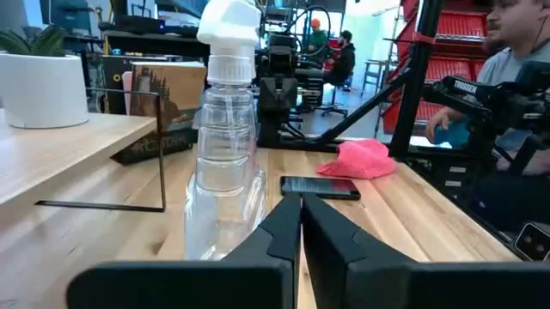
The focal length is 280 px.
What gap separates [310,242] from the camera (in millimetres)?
87

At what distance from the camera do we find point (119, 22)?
105.6 cm

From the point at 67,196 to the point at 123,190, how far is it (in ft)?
0.277

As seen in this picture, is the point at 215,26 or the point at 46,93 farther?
the point at 46,93

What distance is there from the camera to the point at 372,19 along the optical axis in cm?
361.3

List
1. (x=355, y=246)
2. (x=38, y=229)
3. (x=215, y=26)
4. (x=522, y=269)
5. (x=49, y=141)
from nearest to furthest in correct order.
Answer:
1. (x=522, y=269)
2. (x=355, y=246)
3. (x=215, y=26)
4. (x=49, y=141)
5. (x=38, y=229)

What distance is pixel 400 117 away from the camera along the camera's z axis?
773 millimetres

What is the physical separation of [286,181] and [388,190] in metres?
0.216

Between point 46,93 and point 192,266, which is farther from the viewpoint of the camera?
point 46,93

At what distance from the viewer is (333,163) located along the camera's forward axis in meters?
0.635

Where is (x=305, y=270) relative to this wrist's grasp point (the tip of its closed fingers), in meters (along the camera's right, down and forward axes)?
(0.025, 0.125, 0.244)

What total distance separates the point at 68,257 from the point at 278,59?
0.476 m

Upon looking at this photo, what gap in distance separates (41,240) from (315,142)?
0.616 metres

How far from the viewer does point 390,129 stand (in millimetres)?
2858

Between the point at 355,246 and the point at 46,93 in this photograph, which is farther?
the point at 46,93

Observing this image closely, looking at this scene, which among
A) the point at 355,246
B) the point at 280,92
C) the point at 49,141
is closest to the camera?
the point at 355,246

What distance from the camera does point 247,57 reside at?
7.55 inches

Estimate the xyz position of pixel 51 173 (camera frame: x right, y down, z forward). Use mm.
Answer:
(-169, 12, 205)

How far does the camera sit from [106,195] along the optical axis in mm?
479

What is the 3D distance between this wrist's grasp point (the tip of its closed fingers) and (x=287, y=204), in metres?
0.019

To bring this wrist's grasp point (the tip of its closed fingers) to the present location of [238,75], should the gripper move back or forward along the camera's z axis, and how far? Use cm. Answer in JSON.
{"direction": "forward", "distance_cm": 7.7}

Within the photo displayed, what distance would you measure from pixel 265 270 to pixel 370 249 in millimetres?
37

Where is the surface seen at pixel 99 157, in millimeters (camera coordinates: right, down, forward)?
(-164, 0, 254)

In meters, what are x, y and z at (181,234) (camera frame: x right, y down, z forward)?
(-0.137, 0.110, 0.396)

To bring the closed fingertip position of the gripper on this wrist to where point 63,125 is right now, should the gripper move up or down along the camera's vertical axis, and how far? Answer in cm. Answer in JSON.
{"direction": "up", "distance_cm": 5.4}

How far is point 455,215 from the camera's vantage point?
0.510 metres

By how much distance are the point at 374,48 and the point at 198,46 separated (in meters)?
3.298
